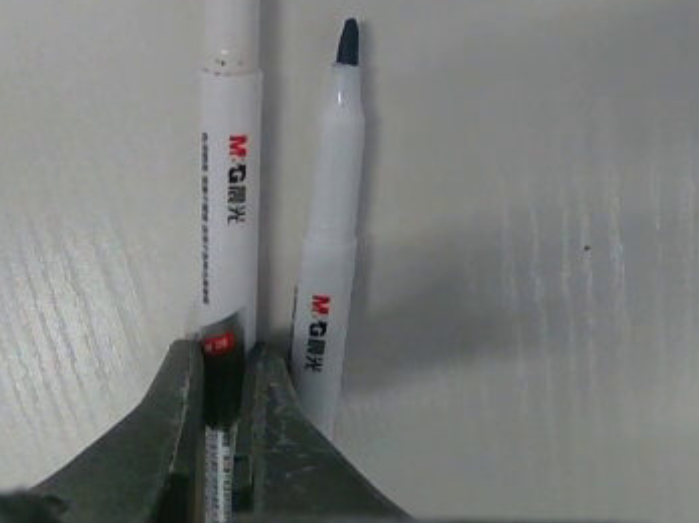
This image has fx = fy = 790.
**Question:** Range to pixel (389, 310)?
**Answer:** roughly 14.6 cm

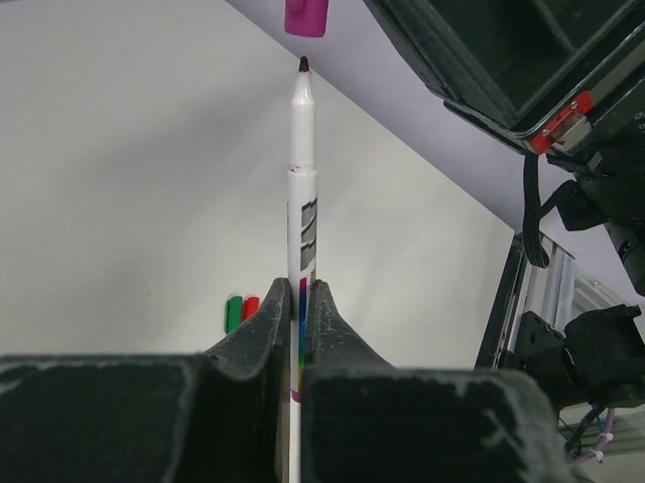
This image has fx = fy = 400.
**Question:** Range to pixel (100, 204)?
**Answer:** roughly 37.6 cm

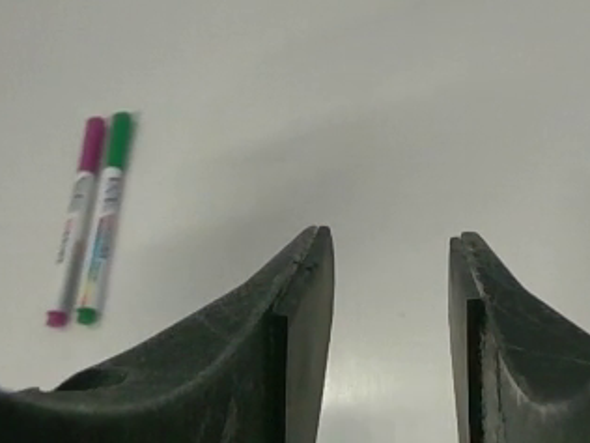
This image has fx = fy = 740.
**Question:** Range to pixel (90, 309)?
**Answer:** roughly 45.1 cm

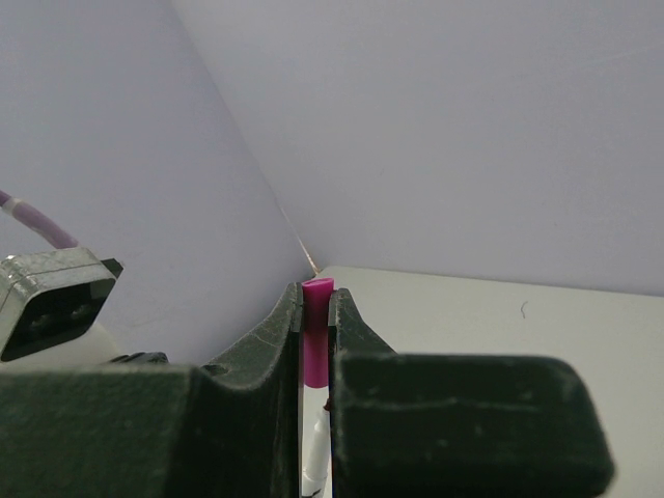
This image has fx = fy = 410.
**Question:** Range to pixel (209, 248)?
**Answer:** roughly 82.1 cm

